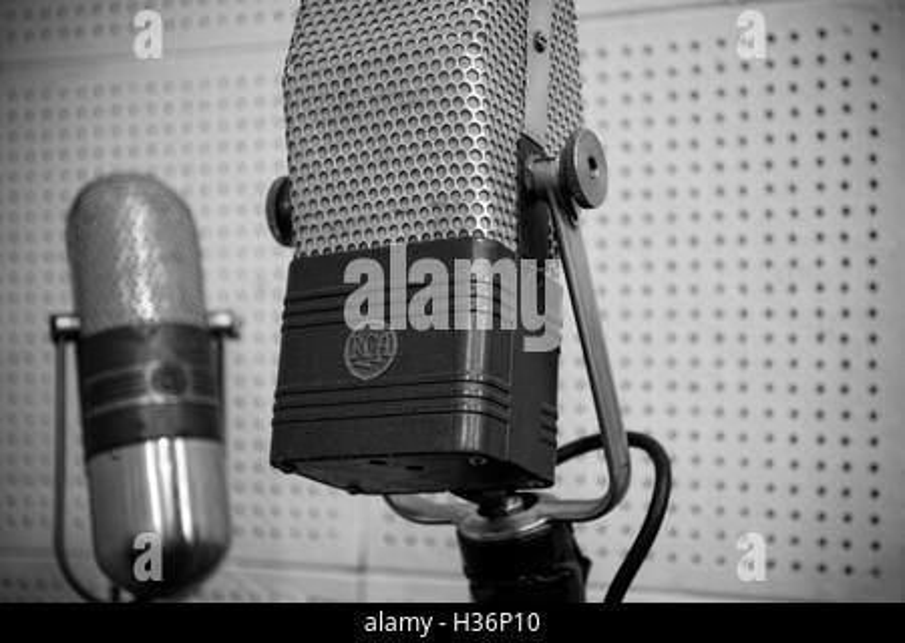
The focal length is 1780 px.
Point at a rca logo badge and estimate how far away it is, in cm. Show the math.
Pixel: (371, 350)
Edges: (354, 374), (385, 326)
Size in pixels = √((385 - 354)² + (374 - 326)²) = 57 px
True size ≈ 2.8 cm
Depth = focal length × true size / size in pixels = 1780 × 2.8 / 57 = 87.4 cm
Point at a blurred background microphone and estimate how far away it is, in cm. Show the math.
Pixel: (145, 388)
Edges: (125, 175), (161, 593)
Size in pixels = √((161 - 125)² + (593 - 175)²) = 420 px
True size ≈ 26.0 cm
Depth = focal length × true size / size in pixels = 1780 × 26.0 / 420 = 110.2 cm
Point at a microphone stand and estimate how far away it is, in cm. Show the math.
Pixel: (71, 336)
Edges: (57, 565), (214, 312)
Size in pixels = √((214 - 57)² + (565 - 312)²) = 298 px
True size ≈ 18.7 cm
Depth = focal length × true size / size in pixels = 1780 × 18.7 / 298 = 111.7 cm
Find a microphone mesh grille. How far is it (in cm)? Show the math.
Pixel: (133, 256)
Edges: (109, 175), (155, 322)
Size in pixels = √((155 - 109)² + (322 - 175)²) = 154 px
True size ≈ 9.6 cm
Depth = focal length × true size / size in pixels = 1780 × 9.6 / 154 = 111.0 cm
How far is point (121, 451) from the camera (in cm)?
108.9
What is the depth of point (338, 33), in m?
0.908
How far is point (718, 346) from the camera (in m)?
1.209
